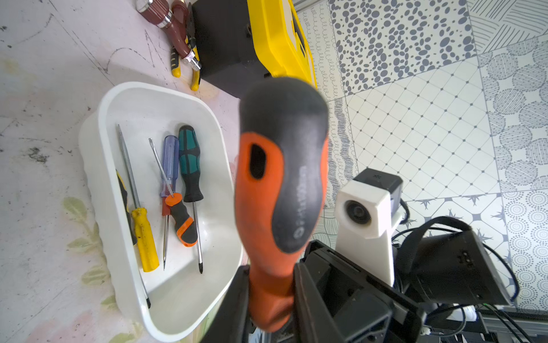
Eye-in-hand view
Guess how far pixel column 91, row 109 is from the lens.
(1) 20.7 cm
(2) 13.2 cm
1
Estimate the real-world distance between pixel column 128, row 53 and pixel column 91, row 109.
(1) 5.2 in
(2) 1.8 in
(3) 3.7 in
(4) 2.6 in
3
